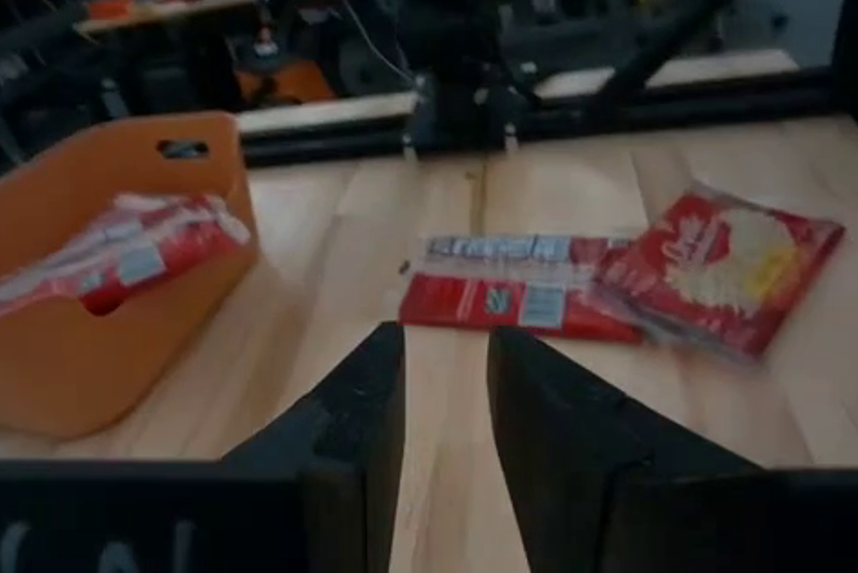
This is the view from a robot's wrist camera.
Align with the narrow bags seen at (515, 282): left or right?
Right.
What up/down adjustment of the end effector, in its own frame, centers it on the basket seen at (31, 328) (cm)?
10.3 centimetres down.
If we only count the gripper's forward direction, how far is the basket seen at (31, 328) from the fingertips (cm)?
About 20.7 centimetres.
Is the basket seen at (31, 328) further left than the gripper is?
Yep.
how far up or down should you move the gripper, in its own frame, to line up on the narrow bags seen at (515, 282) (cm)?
12.1 centimetres down.
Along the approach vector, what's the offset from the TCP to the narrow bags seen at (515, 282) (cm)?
About 31.8 centimetres.
